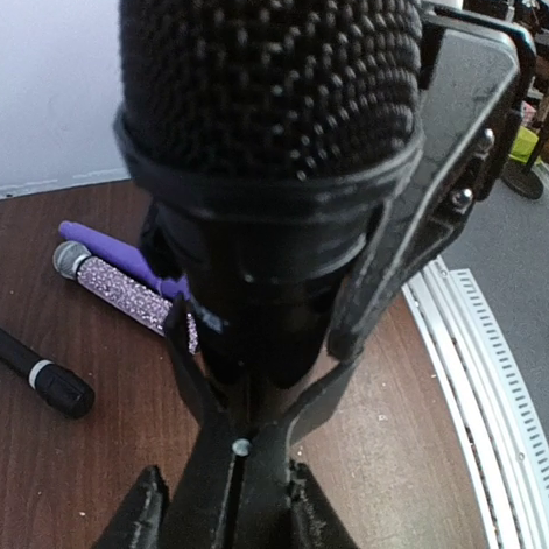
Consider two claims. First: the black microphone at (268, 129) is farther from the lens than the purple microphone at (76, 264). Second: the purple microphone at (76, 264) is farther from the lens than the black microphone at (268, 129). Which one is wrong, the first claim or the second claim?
The first claim.
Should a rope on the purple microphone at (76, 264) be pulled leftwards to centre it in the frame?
No.
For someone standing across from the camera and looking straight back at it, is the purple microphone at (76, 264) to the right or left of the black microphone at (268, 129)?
Right.
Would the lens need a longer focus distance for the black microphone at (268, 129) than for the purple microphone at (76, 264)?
No.
